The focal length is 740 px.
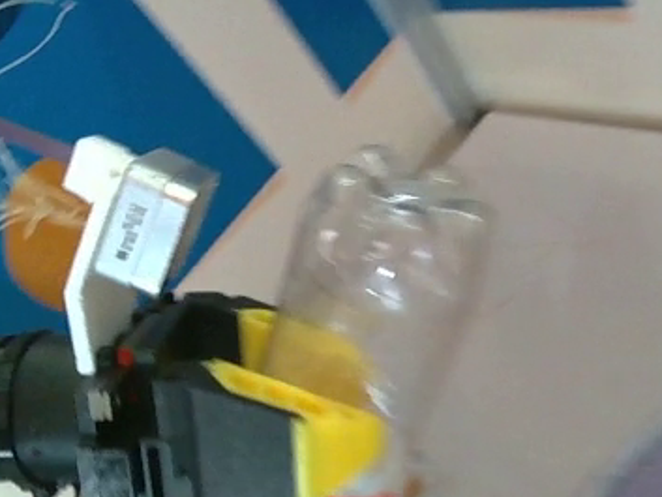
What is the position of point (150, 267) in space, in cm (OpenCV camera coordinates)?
(-6.0, 0.7, 24.7)

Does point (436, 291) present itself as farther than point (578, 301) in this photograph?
No

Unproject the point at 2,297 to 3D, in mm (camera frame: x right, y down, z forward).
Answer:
(-300, 45, 681)

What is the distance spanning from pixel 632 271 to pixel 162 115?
1.508ft

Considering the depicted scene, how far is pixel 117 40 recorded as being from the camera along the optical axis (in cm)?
69.2

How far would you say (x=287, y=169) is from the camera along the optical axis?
82.4 cm

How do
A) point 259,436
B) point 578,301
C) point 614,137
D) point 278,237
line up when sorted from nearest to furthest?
point 259,436, point 578,301, point 614,137, point 278,237

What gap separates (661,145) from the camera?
0.704 m

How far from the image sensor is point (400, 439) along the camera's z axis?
0.261 metres

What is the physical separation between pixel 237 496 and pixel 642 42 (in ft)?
1.955

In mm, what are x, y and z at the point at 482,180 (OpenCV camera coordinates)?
(168, -74, 818)

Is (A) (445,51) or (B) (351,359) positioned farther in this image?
(A) (445,51)

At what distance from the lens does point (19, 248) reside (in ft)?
2.233

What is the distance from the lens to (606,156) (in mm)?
735

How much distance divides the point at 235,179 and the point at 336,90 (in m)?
0.155

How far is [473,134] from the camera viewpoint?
2.908 feet

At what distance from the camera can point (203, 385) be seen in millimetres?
237

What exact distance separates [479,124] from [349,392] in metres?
0.690

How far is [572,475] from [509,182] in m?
0.352

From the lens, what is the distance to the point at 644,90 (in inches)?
28.22

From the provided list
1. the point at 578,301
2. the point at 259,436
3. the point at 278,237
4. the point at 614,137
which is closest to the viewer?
the point at 259,436

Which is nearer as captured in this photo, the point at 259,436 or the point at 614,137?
the point at 259,436

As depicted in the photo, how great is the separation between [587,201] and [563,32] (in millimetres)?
168
